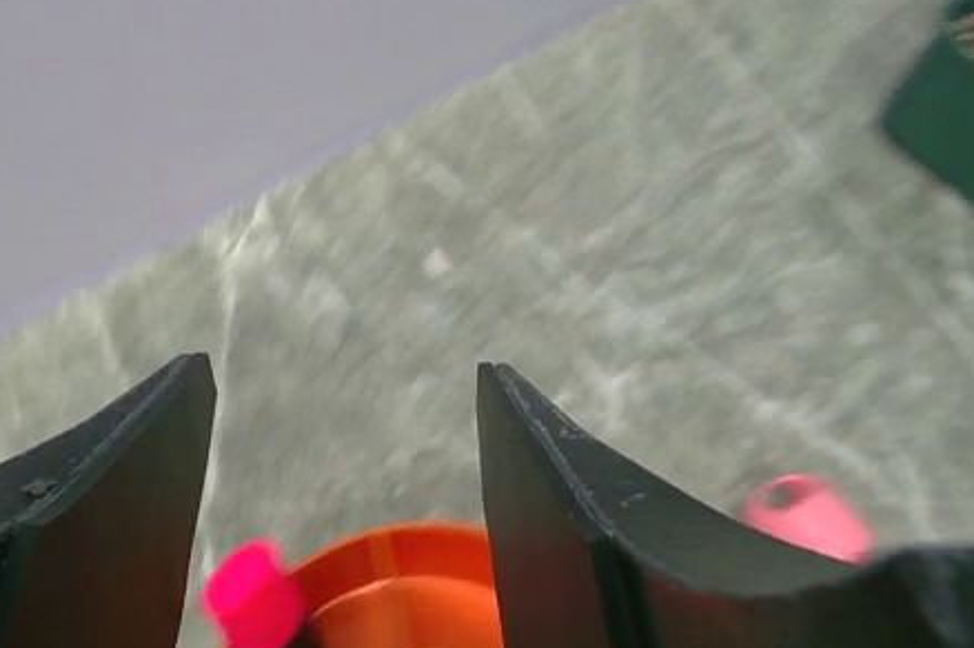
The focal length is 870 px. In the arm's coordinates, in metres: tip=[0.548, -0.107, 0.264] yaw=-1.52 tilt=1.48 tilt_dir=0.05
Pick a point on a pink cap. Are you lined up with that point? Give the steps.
Pink cap: at (256, 604)
Spot straight below the gripper: (337, 614)
Error right in the picture ≈ -0.023 m
Error up in the picture ≈ -0.008 m
Picture right, in the arm's axes = (cos(yaw), sin(yaw)) = (cos(-1.52), sin(-1.52)) = (0.051, -0.999)
Picture up, in the arm's axes = (-sin(yaw), cos(yaw)) = (0.999, 0.051)
Move = error right × picture right + error up × picture up = -0.023 × (0.051, -0.999) + (-0.008) × (0.999, 0.051) = (-0.009, 0.023) m
New position = tip + move = (0.548, -0.107) + (-0.009, 0.023) = (0.539, -0.084) m
Length of the move = √((-0.009)² + 0.023²) = 0.025 m
Lined up (within 0.02 m)? 0.025 ≥ 0.02, so no
